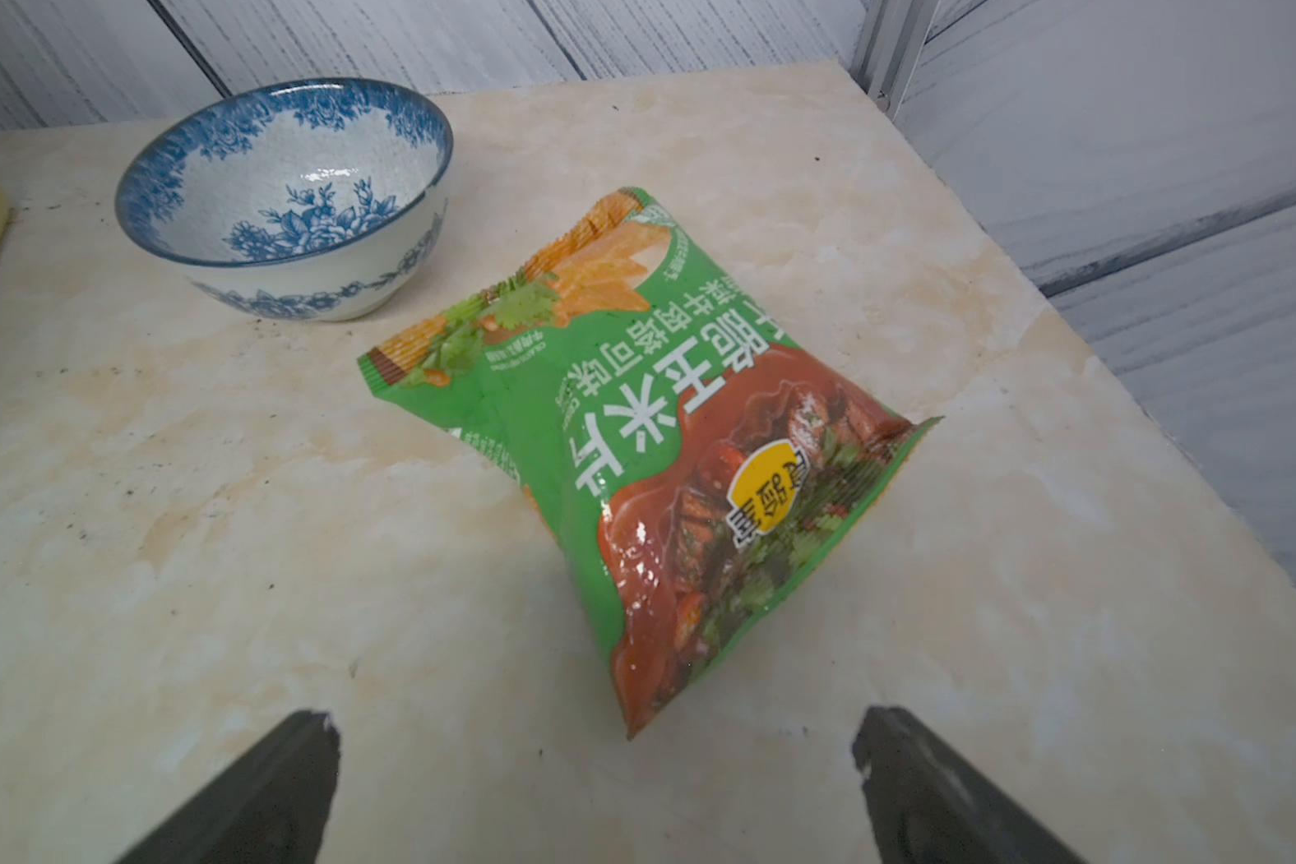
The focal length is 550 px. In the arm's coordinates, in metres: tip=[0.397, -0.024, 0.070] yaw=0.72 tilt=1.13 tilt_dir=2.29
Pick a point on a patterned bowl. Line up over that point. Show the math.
Patterned bowl: at (287, 197)
Spot straight below the gripper: (602, 764)
Offset right in the image ≈ -0.141 m
Offset up in the image ≈ 0.198 m
Image right, in the arm's axes = (cos(yaw), sin(yaw)) = (cos(0.72), sin(0.72)) = (0.752, 0.659)
Image up, in the arm's axes = (-sin(yaw), cos(yaw)) = (-0.659, 0.752)
Move = offset right * image right + offset up * image up = -0.141 * (0.752, 0.659) + 0.198 * (-0.659, 0.752) = (-0.237, 0.056) m
Goal = tip + move = (0.397, -0.024) + (-0.237, 0.056) = (0.160, 0.032) m
Distance to move = sqrt((-0.237)^2 + 0.056^2) = 0.244 m
Lined up before the move (within 0.02 m)? 0.244 >= 0.02, so no
